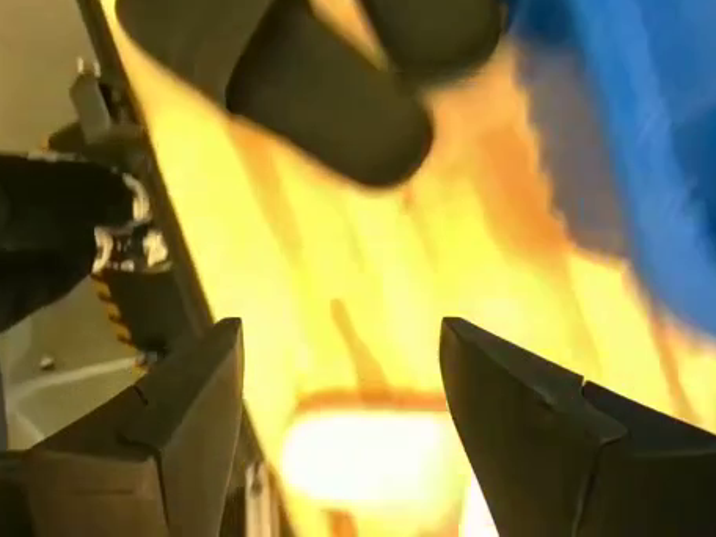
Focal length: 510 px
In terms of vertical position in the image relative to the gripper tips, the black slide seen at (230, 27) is further up.
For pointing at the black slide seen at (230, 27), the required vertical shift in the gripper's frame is up.
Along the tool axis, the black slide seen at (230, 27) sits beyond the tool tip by 28.3 cm.
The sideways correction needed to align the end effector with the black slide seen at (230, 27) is 6.3 cm left.
